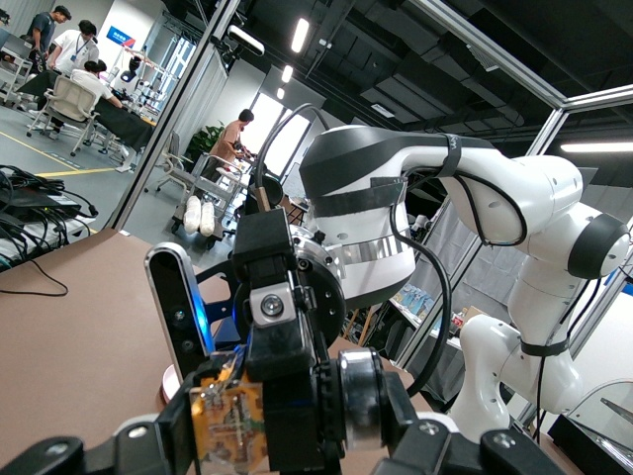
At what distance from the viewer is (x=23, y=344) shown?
0.63 m

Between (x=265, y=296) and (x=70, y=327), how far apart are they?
0.76 metres

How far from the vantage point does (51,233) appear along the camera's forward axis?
3.240 feet

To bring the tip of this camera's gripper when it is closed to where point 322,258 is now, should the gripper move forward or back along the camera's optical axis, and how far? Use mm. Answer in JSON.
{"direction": "forward", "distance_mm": 143}

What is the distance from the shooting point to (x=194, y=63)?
114.1 centimetres

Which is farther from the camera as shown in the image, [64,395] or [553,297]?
[553,297]

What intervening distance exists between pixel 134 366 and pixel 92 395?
11.4 cm

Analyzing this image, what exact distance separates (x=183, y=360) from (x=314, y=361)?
9.4 cm

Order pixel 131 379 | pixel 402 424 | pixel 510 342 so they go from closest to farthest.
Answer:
pixel 402 424
pixel 131 379
pixel 510 342

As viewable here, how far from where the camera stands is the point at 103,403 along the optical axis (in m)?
0.60

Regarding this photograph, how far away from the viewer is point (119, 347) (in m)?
0.75

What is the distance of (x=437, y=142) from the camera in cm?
44.3

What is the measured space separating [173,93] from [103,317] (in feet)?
2.30

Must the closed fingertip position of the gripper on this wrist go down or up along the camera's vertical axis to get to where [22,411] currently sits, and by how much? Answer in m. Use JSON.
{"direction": "down", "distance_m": 0.168}

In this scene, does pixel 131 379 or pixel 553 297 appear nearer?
pixel 553 297

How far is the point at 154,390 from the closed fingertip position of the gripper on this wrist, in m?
0.63

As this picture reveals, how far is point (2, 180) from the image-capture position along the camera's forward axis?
0.97 meters

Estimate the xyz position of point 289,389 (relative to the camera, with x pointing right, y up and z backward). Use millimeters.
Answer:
(-10, -49, -128)

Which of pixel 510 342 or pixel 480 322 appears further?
pixel 480 322

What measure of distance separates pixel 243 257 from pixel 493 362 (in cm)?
77.9

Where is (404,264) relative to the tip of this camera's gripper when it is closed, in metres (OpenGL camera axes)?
(0.100, 0.038, -0.243)

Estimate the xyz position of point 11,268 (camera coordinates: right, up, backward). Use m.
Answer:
(-0.650, -0.057, -0.801)

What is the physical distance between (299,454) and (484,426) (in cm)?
77.6

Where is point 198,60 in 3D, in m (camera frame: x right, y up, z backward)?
(-0.364, 0.543, -1.142)

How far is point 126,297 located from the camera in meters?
0.94

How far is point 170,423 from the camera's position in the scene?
119mm

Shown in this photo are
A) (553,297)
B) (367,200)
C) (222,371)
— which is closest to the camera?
(222,371)
